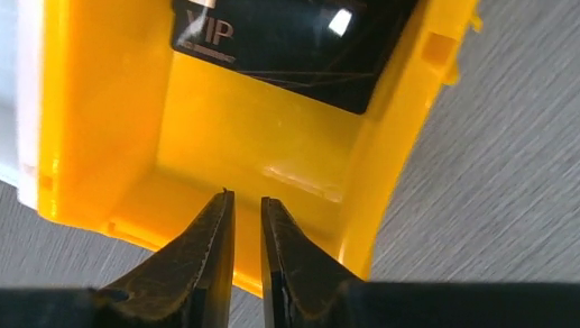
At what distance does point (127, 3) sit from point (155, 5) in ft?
0.065

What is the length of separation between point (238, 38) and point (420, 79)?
0.087 m

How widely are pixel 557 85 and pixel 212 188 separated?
15.9 centimetres

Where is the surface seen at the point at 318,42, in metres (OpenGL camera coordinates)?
(0.010, 0.045, -0.180)

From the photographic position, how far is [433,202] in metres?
0.223

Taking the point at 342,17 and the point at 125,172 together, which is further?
the point at 125,172

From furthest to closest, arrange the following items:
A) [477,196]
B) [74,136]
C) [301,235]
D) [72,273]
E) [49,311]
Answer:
[72,273]
[477,196]
[74,136]
[301,235]
[49,311]

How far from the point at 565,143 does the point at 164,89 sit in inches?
6.80

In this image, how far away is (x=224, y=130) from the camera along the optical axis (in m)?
0.234

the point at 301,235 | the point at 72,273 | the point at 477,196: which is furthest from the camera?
the point at 72,273

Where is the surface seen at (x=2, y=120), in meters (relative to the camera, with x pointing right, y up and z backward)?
(-0.157, 0.024, -0.252)

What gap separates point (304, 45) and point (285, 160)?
0.066m

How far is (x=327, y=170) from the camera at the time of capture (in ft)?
0.748

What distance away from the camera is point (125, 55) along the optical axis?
0.182 m

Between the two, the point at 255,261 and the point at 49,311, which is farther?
the point at 255,261

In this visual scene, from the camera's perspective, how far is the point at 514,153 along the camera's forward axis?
0.671 feet

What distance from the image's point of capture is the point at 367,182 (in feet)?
0.485

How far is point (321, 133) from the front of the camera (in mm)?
221

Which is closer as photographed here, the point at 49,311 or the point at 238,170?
the point at 49,311

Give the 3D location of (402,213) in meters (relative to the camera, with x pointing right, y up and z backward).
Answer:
(0.051, -0.023, -0.230)

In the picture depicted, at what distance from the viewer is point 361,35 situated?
175 mm

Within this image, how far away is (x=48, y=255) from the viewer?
316 millimetres

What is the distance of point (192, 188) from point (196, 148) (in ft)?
0.077
